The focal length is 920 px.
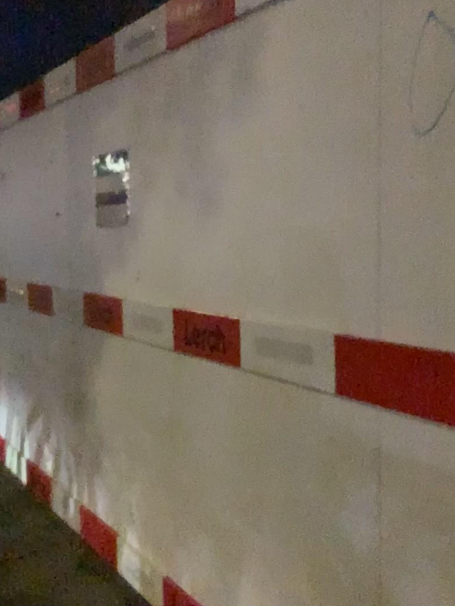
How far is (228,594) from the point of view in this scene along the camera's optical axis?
114 inches

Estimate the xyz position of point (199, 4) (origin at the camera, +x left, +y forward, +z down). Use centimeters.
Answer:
(9, 289, -93)

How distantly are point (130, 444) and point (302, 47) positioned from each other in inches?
75.0

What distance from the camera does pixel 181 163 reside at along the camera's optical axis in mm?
3105

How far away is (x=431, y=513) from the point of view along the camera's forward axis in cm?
196

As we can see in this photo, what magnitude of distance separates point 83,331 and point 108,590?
3.81ft

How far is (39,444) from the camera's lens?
15.9ft

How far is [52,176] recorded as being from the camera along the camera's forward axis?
4.49 meters

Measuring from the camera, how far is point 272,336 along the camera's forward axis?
256 centimetres

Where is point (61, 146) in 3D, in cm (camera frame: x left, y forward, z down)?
(78, 437, -74)

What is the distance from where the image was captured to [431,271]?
6.33ft

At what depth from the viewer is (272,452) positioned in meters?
2.60

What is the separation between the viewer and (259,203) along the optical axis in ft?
8.53

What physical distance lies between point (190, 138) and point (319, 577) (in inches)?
57.2

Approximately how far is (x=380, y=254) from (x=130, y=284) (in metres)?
1.65

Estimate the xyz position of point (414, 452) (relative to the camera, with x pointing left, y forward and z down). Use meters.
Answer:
(-0.41, 2.00, 0.32)
